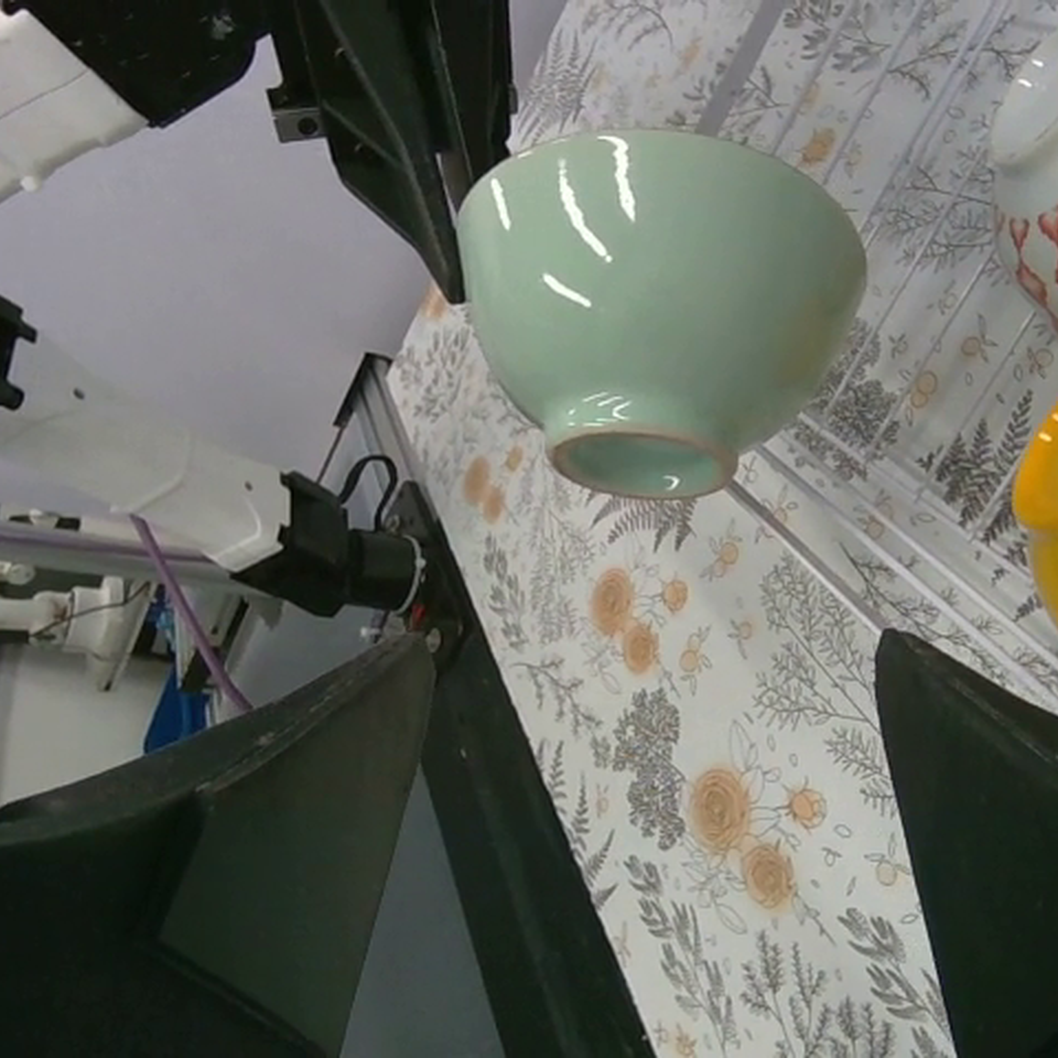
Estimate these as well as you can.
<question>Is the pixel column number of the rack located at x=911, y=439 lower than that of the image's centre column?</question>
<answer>no</answer>
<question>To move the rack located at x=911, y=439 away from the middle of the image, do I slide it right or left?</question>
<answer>right</answer>
